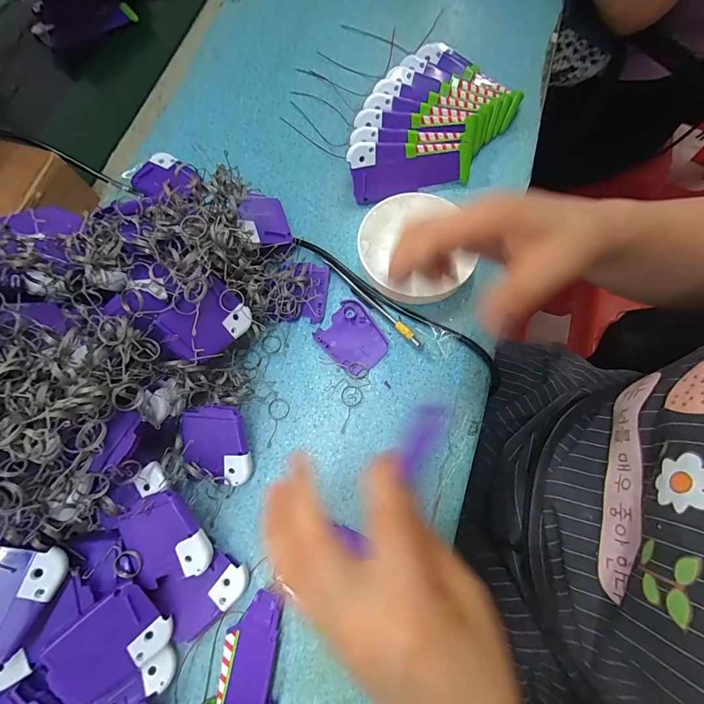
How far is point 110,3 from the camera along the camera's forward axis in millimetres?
461

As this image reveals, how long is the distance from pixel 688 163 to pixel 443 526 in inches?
65.65

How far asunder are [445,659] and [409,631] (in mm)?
17

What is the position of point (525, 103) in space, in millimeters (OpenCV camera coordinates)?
(193, -277, 405)

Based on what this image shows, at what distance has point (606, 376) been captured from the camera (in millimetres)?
440

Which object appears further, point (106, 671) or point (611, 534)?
point (611, 534)

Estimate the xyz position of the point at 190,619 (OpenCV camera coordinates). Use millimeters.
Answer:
(-115, 191, 260)

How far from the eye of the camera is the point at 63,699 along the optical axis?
8.69 inches

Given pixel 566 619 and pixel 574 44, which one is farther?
pixel 574 44

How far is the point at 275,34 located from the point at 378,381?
45.7 cm

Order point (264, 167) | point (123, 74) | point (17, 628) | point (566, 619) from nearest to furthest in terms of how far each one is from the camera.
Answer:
point (17, 628)
point (566, 619)
point (264, 167)
point (123, 74)

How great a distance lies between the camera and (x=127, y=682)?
234 mm

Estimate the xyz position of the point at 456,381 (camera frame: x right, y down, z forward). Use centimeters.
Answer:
(9.1, 2.6, 31.7)

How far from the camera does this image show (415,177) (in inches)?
14.15

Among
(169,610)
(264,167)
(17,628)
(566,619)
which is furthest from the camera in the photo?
(264,167)

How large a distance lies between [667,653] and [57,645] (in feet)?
1.136

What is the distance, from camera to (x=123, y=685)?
0.234m

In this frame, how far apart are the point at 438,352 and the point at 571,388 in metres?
0.210

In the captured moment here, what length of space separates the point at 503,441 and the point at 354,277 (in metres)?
0.264

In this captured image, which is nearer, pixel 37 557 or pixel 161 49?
pixel 37 557

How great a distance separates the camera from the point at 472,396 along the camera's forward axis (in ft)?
1.027

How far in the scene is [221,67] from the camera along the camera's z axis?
43.7 cm

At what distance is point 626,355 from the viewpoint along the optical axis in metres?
0.584
